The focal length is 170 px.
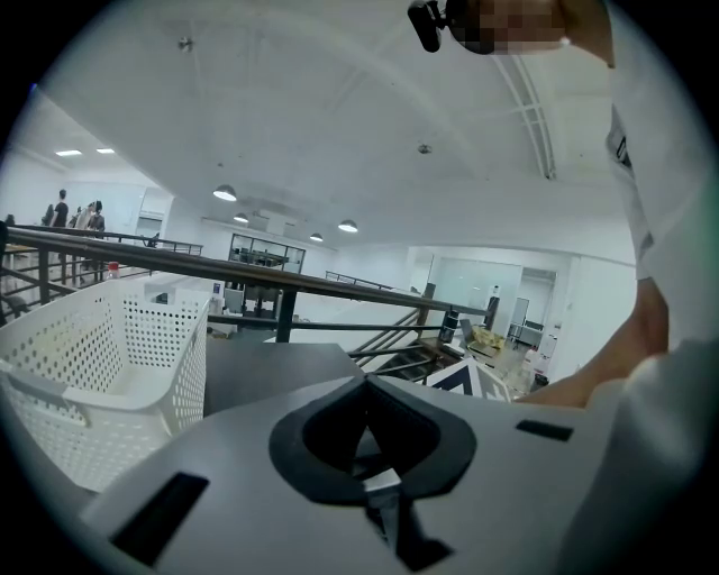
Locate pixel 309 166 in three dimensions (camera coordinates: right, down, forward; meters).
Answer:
(-1.127, -2.704, 3.138)

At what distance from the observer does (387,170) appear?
2896 mm

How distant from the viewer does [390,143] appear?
7.427ft

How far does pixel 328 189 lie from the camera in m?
3.85

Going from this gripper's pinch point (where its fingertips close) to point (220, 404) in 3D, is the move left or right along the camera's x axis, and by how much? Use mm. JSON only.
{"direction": "left", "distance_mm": 296}

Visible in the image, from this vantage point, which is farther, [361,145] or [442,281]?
[442,281]

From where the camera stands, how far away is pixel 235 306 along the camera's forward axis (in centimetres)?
649.4

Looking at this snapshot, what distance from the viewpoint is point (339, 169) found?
3.11 m

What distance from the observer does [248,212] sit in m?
5.15

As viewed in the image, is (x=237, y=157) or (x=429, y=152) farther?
(x=237, y=157)

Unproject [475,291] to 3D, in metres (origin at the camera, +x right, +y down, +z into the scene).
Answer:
(3.002, 0.042, 3.927)

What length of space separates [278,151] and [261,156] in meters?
0.50

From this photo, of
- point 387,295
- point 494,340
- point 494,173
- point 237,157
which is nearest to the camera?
point 387,295

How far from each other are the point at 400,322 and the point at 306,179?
3937mm

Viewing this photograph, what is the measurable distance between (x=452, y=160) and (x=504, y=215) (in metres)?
1.37

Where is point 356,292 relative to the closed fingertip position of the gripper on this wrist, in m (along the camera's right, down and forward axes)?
(-0.029, -0.039, 0.735)

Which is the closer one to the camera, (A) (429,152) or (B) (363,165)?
(A) (429,152)

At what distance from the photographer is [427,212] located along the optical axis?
3683mm

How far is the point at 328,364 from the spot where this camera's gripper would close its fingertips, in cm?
50.4

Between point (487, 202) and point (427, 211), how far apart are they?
4.495ft

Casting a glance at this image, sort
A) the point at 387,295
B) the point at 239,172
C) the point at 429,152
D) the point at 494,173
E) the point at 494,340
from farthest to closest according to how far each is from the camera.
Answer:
the point at 239,172 > the point at 494,173 > the point at 429,152 > the point at 494,340 > the point at 387,295

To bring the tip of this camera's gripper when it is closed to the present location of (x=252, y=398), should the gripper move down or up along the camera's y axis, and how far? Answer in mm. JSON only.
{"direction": "down", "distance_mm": 190}

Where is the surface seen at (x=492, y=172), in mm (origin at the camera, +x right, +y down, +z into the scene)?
(2286, -2046, 2133)

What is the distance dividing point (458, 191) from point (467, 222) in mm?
677

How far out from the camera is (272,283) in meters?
0.64

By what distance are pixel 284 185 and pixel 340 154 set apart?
2.05m

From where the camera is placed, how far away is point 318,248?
6161 millimetres
